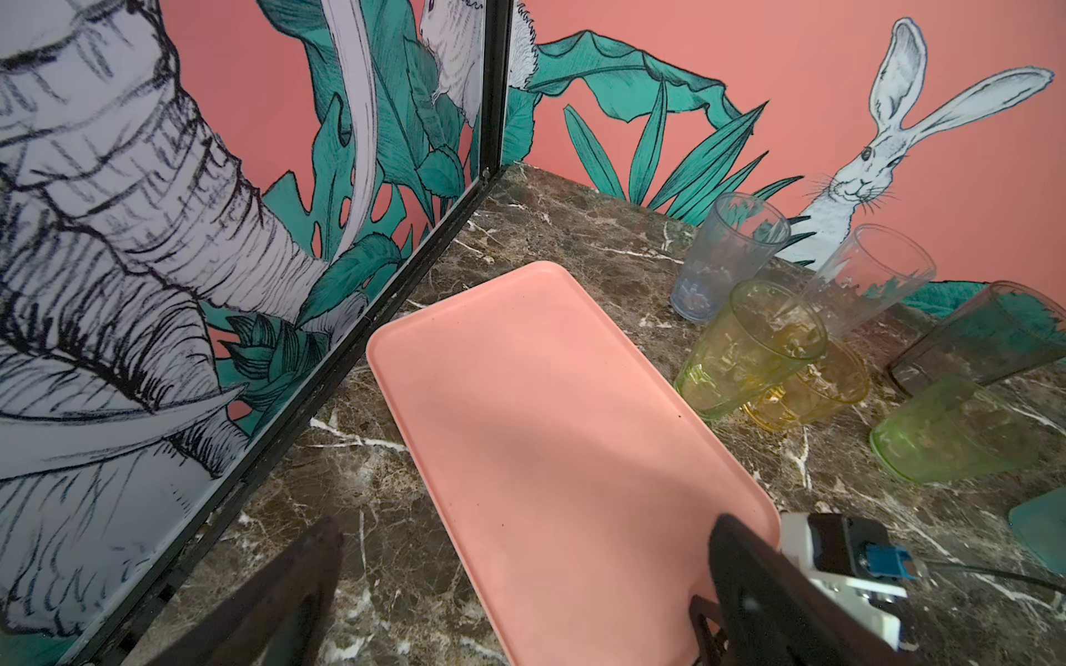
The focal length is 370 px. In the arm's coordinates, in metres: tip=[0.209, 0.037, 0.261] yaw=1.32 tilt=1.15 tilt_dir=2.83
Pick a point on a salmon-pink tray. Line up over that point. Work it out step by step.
Salmon-pink tray: pixel (583, 479)
Going straight down, the gripper lands at: (469, 610)
Gap right in the picture ≈ 0.101 m
Gap up in the picture ≈ 0.096 m
Picture right, in the arm's axes = (cos(yaw), sin(yaw)) = (cos(1.32), sin(1.32)) = (0.248, 0.969)
Picture up, in the arm's axes = (-sin(yaw), cos(yaw)) = (-0.969, 0.248)
Move = gap right × picture right + gap up × picture up = 0.101 × (0.248, 0.969) + 0.096 × (-0.969, 0.248) = (-0.068, 0.122) m
Target = tip + move = (0.209, 0.037) + (-0.068, 0.122) = (0.141, 0.159) m
Distance to move = √((-0.068)² + 0.122²) = 0.140 m
Already lined up (within 0.02 m)? 0.140 ≥ 0.02, so no
